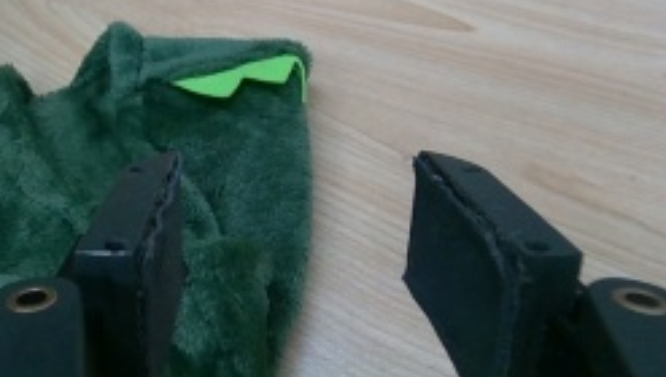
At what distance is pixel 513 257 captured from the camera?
76 mm

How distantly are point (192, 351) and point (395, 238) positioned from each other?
0.072 metres

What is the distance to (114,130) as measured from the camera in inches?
7.08

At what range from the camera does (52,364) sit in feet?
0.182

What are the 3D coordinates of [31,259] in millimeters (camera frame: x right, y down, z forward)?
(-85, 20, 155)

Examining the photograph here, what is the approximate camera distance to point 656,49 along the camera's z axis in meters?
0.212

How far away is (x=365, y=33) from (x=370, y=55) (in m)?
0.012

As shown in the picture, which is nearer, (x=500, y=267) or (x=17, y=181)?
(x=500, y=267)

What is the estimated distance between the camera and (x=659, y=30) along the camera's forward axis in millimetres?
216

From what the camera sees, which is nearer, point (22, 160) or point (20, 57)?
point (22, 160)

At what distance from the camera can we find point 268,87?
178 millimetres

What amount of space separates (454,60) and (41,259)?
151 millimetres

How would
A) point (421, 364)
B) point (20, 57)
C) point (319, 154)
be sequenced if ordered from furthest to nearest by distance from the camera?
point (20, 57) > point (319, 154) > point (421, 364)

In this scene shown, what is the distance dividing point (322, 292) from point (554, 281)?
100mm

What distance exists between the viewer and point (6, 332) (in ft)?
0.193

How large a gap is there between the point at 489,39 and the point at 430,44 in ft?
0.068

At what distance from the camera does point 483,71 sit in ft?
0.688

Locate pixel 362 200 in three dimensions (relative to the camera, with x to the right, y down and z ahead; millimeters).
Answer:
(8, 4, 184)

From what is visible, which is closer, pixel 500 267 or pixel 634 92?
pixel 500 267

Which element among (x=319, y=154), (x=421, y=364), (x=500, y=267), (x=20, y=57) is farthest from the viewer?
(x=20, y=57)

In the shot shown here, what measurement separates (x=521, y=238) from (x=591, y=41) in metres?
0.163

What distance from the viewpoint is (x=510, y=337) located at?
77 mm

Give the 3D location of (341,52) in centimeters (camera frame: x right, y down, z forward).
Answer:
(0.2, -5.0, 21.7)
